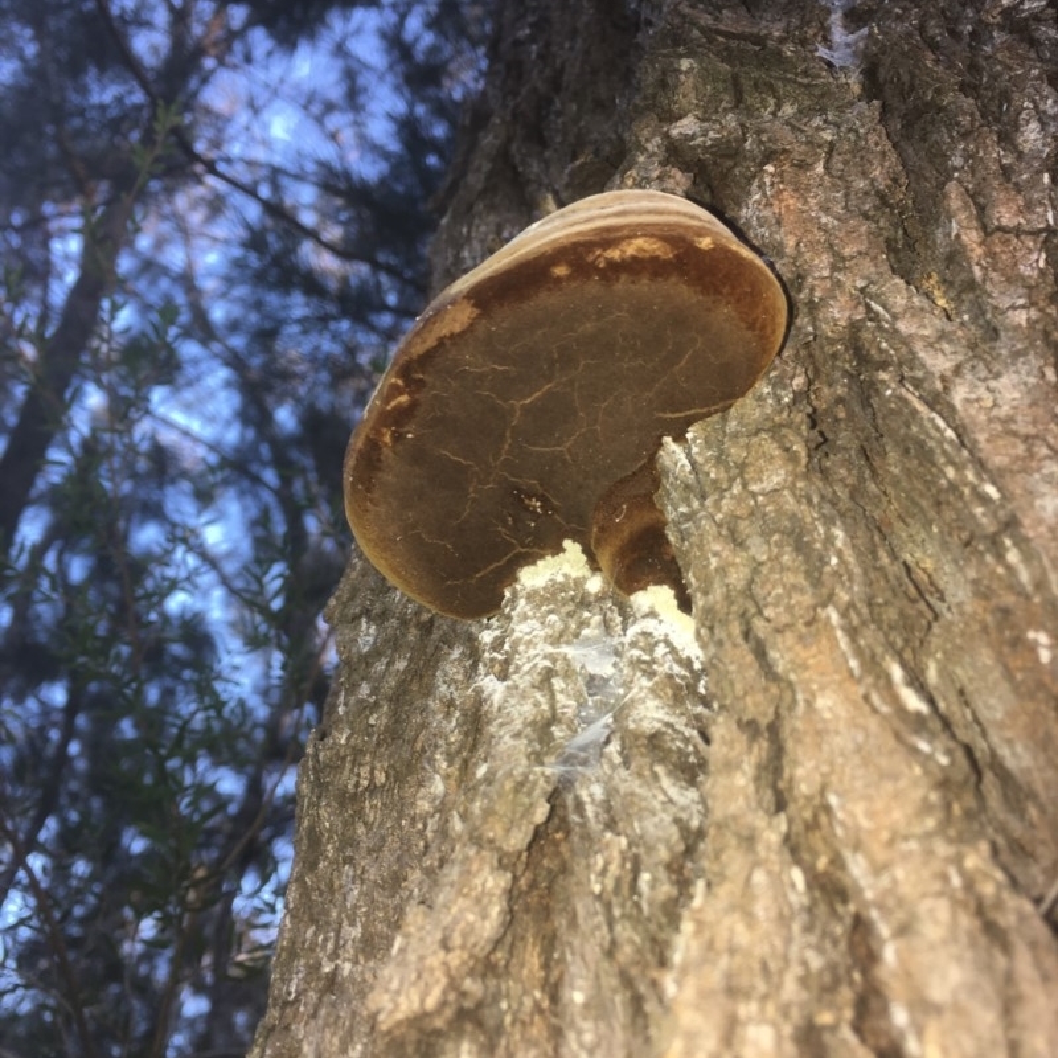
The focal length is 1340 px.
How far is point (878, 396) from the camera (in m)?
0.43
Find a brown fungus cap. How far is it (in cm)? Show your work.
Pixel: (556, 397)
Edges: (381, 571), (726, 230)
Size in pixels = √((726 − 381)² + (571 − 230)²) = 485 px
True size ≈ 15.5 cm
Distance = focal length × true size ÷ size in pixels = 1340 × 15.5 ÷ 485 = 42.8 cm
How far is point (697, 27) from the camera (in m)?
0.59
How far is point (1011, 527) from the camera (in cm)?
37.8
